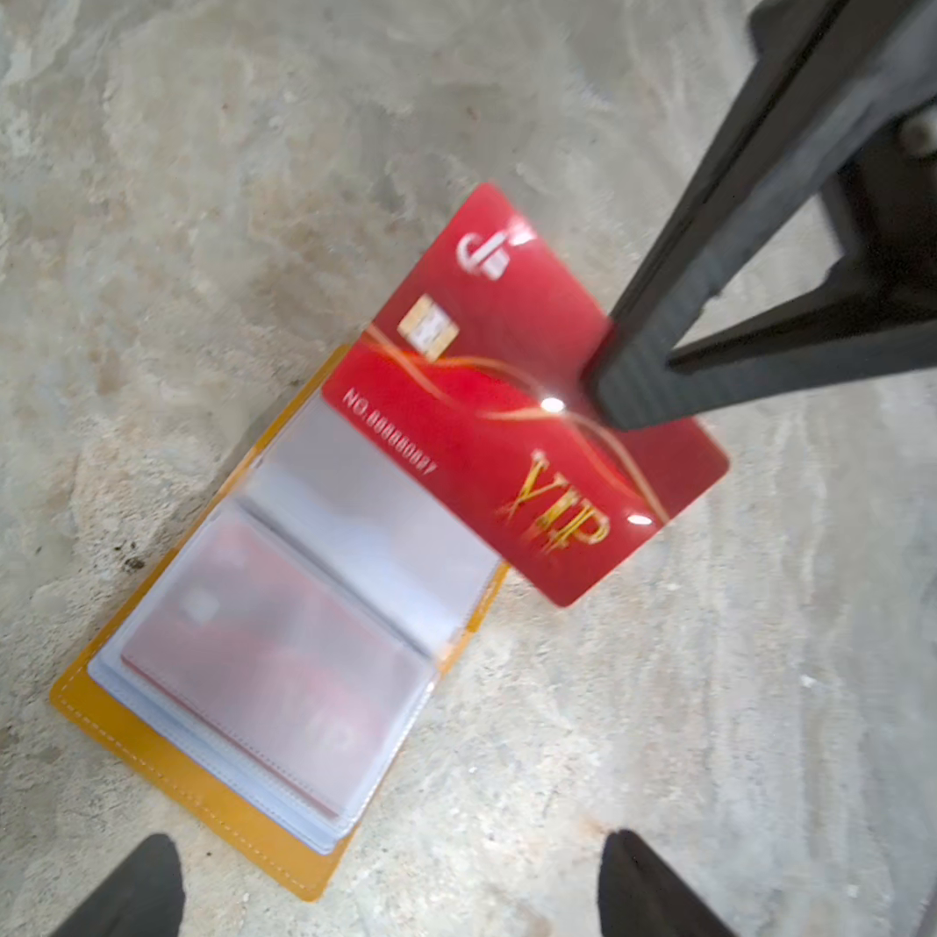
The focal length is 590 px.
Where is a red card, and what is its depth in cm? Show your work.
Location: (455, 383)
Opposite edges: (402, 284), (647, 539)
Apparent size = √((647 − 402)² + (539 − 284)²) = 354 px
Actual size ≈ 8.4 cm
Distance from the camera = focal length × actual size ÷ apparent size = 590 × 8.4 ÷ 354 = 14.0 cm
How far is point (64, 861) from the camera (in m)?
0.177
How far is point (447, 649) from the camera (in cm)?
21.7
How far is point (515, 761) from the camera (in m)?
0.225
